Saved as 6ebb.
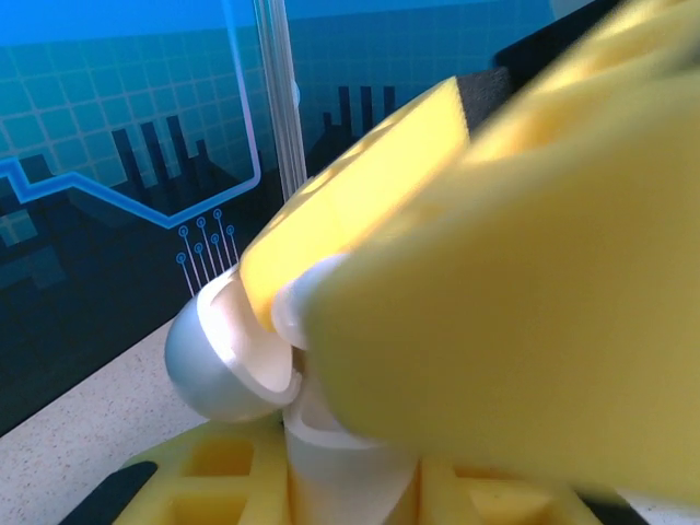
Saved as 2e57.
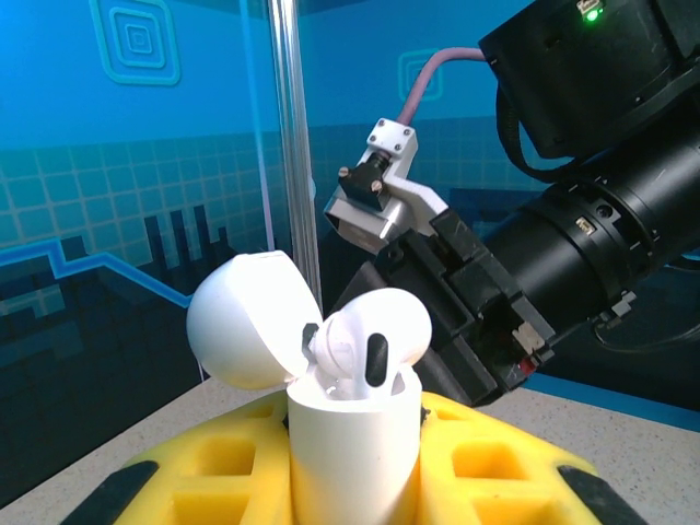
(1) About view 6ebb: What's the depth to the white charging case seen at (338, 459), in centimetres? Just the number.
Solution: 5.8
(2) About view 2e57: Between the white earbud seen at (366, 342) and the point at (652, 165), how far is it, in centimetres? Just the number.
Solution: 16.0
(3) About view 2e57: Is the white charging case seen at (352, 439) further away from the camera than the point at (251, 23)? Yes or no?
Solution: no
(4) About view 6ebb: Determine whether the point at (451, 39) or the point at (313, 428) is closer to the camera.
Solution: point at (313, 428)
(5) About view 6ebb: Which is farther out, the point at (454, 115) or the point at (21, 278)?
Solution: point at (21, 278)
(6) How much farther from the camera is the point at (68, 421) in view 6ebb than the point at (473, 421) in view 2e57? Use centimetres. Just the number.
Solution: 44.1
